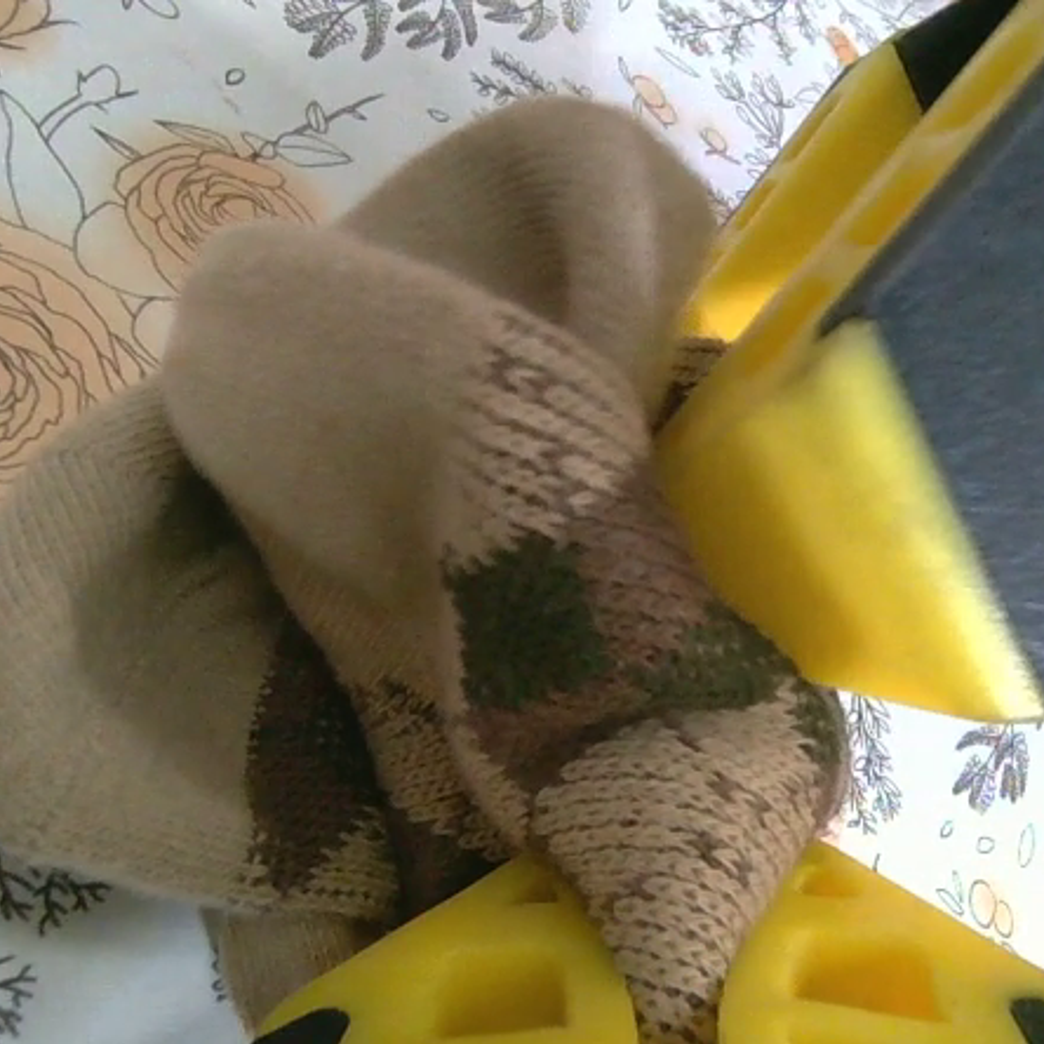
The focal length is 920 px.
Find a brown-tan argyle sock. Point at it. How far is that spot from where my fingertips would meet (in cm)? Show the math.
Where the fingertips would meet: pixel (676, 901), depth ≈ 9.4 cm
Brown-tan argyle sock: pixel (346, 621), depth ≈ 7.5 cm
Ahead = object depth - fingertip depth = 7.5 - 9.4 = -1.9 cm
Right of the fingertips ≈ -2.7 cm
Down from the fingertips ≈ -3.0 cm
Distance = √(ahead² + right² + down²) = √((-1.9)² + (-2.7)² + (-3.0)²) = 4.5 cm
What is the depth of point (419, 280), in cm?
6.3
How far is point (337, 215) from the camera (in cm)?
13.7
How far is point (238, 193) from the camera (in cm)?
12.8
